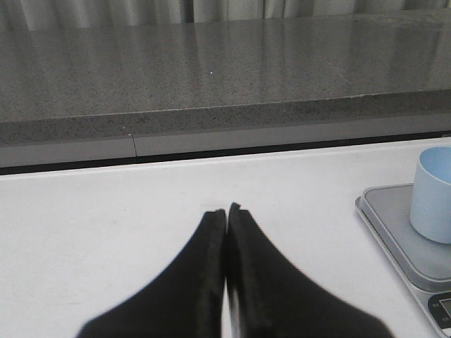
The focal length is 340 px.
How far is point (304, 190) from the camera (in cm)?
50.8
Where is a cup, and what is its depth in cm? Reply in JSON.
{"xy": [431, 196], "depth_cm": 33.9}
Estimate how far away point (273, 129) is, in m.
0.581
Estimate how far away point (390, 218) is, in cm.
39.9
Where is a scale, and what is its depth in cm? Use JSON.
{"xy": [420, 260], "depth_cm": 34.8}
